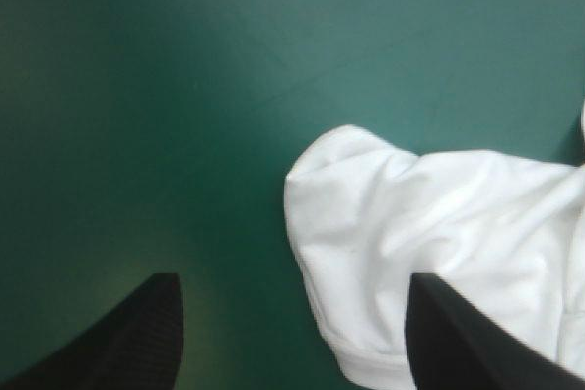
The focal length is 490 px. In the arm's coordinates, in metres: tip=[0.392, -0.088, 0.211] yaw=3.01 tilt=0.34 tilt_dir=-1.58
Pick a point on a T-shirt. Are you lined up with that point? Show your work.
T-shirt: pixel (446, 233)
Going straight down, the gripper lands at: (307, 236)
Offset right in the image ≈ 0.069 m
Offset up in the image ≈ -0.001 m
Image right, in the arm's axes = (cos(yaw), sin(yaw)) = (cos(3.01), sin(3.01)) = (-0.991, 0.131)
Image up, in the arm's axes = (-sin(yaw), cos(yaw)) = (-0.131, -0.991)
Move = offset right × image right + offset up × image up = 0.069 × (-0.991, 0.131) + (-0.001) × (-0.131, -0.991) = (-0.068, 0.010) m
Goal = tip + move = (0.392, -0.088) + (-0.068, 0.010) = (0.324, -0.078) m
Distance to move = √((-0.068)² + 0.010²) = 0.069 m
Lined up (within 0.02 m)? 0.069 ≥ 0.02, so no
